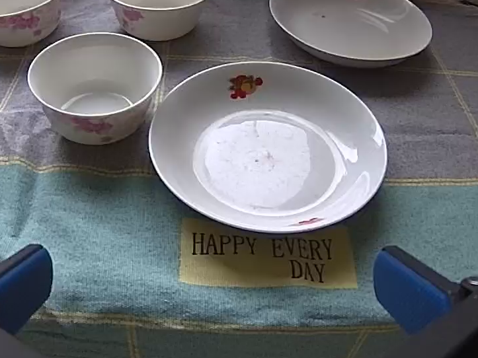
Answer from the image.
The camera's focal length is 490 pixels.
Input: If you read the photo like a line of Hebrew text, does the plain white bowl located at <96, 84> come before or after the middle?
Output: After.
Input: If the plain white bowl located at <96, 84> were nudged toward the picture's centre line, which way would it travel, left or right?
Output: Right.
